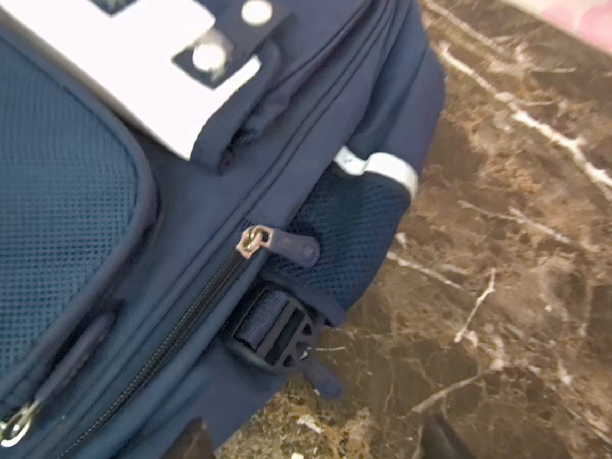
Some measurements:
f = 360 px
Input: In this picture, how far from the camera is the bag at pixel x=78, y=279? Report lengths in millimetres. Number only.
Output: 109
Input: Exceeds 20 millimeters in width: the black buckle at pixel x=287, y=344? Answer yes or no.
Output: yes
